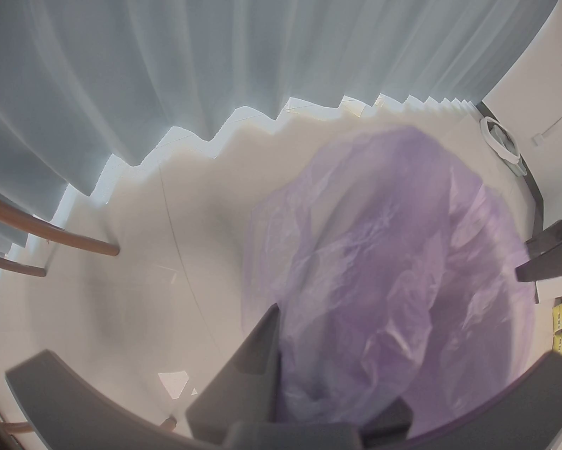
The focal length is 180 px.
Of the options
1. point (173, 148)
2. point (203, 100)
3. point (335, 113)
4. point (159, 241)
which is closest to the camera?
point (203, 100)

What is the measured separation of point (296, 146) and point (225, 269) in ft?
1.278

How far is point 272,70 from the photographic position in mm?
364

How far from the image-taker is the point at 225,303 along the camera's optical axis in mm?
379

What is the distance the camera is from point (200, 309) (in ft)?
1.221

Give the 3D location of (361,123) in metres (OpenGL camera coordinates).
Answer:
(0.292, 0.370, -0.570)

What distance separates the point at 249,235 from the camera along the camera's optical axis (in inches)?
16.74

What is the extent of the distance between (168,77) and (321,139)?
0.450m

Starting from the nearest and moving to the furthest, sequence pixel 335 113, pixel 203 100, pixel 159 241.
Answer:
1. pixel 203 100
2. pixel 159 241
3. pixel 335 113

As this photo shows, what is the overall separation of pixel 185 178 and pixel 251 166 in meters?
0.182

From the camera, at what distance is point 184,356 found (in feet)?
1.102

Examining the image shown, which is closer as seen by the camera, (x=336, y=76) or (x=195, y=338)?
(x=195, y=338)

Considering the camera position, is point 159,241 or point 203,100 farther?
point 159,241

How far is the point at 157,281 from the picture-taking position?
1.252 feet

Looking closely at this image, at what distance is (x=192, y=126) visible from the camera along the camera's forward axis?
432mm

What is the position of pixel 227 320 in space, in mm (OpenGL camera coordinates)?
(-117, -207, -369)

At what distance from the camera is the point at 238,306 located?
0.380 metres

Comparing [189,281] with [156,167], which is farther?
[156,167]

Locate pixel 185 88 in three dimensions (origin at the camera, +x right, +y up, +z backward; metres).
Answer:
(-0.214, 0.289, -0.311)

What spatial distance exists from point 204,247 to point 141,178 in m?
0.290

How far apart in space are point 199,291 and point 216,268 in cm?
6.3

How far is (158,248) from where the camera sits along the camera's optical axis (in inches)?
15.87

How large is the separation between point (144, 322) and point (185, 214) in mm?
279
